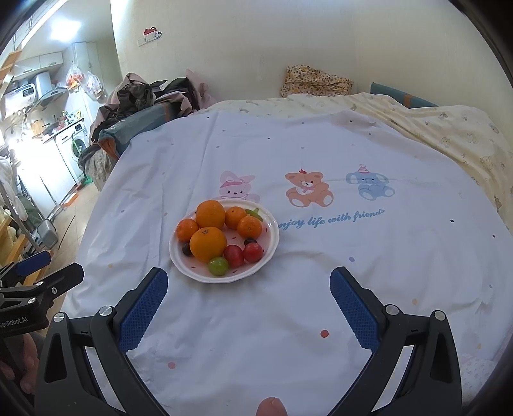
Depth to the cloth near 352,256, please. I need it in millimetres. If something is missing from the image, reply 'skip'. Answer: 286 mm
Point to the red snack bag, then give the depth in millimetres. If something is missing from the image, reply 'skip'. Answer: skip
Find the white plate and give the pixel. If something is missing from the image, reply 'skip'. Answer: 271,252
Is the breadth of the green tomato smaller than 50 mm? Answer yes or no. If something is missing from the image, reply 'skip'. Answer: yes
